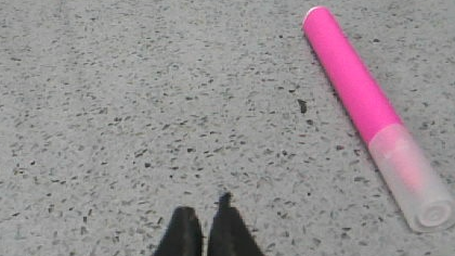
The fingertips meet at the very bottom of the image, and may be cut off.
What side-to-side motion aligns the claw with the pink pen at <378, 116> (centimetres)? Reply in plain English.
The sideways correction needed to align the end effector with the pink pen at <378, 116> is 6.4 cm to the right.
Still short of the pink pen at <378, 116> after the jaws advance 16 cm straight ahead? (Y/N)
N
